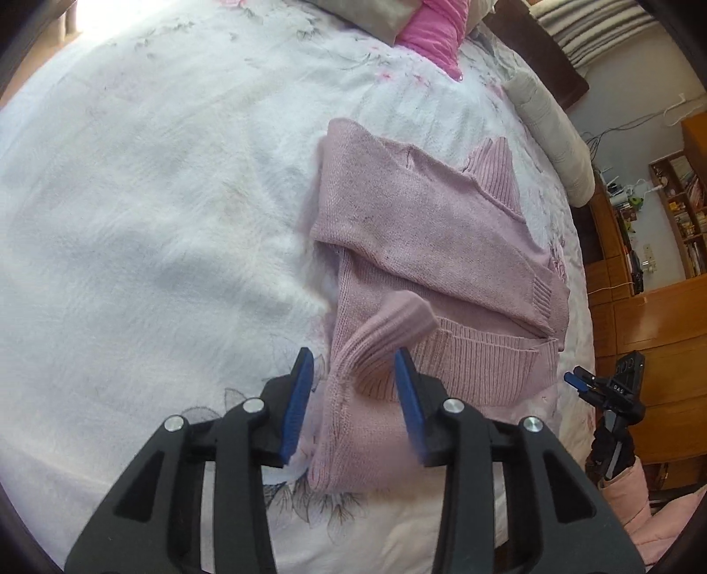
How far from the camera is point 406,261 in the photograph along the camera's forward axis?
10.11 inches

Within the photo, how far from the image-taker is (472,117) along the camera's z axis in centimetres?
40.9

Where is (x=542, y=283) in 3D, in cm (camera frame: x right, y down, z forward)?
(32.8, -1.2, 39.3)

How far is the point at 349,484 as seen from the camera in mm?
162

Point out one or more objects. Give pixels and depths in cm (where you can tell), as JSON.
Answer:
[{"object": "pink knit sweater", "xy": [424, 247], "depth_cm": 27.4}, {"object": "white floral bedspread", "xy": [155, 221], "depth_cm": 14.6}, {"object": "pink sleeve", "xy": [636, 508]}]

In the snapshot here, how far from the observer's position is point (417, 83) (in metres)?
0.36

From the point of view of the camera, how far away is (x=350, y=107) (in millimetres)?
297

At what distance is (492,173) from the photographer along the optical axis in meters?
0.38

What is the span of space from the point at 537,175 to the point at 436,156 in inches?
22.06

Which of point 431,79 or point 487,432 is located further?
point 431,79

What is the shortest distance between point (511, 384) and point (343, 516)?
26.7cm

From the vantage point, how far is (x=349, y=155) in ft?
0.78

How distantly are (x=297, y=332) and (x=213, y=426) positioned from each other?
127 millimetres

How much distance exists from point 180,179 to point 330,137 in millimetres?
152

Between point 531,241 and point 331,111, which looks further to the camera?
point 531,241

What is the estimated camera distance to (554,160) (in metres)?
0.80

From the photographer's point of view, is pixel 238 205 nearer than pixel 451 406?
No

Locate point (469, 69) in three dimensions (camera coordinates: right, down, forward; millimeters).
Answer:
(318, -612, 514)
